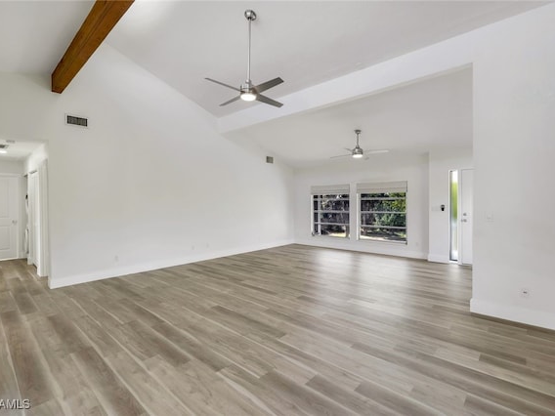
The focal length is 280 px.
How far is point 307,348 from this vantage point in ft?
8.72

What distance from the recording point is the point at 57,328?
10.2 ft

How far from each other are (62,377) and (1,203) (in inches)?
284

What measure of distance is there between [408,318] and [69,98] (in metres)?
6.29

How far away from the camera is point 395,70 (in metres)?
4.04

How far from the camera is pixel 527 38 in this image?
3.12 meters

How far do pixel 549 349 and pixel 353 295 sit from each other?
2.09 m

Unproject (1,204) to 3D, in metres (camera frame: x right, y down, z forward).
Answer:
(-6.94, -0.09, 6.97)

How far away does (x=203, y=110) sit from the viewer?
683 cm

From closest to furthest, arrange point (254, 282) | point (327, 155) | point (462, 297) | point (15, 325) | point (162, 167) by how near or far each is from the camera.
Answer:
point (15, 325)
point (462, 297)
point (254, 282)
point (162, 167)
point (327, 155)

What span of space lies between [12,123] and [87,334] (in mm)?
3671

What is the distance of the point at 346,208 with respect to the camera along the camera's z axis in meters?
8.81

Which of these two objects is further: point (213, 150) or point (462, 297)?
point (213, 150)

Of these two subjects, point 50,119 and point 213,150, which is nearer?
point 50,119

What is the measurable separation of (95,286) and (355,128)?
5927 mm

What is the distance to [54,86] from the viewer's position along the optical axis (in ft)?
14.9

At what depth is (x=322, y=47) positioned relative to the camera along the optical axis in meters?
4.13

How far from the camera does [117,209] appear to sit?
17.6 ft

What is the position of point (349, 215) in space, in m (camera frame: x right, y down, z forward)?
(2.22, 0.23, 8.66)

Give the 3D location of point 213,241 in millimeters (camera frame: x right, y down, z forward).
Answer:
(-1627, 856, 7082)

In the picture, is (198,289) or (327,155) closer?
(198,289)

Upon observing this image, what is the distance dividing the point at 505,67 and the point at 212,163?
574 cm

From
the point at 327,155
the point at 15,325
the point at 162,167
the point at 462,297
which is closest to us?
the point at 15,325
